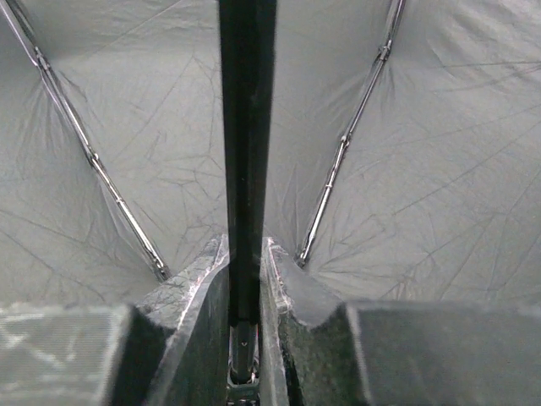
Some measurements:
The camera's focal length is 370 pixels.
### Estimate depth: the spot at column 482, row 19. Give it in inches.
14.6 in.

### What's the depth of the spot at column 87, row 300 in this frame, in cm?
28.9 cm.

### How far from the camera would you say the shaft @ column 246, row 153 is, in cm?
7.1 cm.

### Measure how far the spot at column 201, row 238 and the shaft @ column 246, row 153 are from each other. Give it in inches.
10.7 in.

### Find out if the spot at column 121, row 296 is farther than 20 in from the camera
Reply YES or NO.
NO.

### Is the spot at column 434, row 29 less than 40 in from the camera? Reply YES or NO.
YES.

